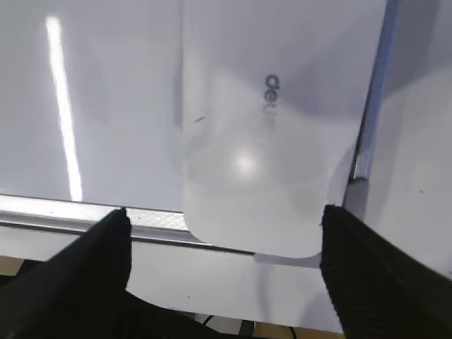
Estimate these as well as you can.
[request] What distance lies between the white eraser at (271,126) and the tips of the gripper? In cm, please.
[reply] 4.0
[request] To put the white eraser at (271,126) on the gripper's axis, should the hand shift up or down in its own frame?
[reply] up
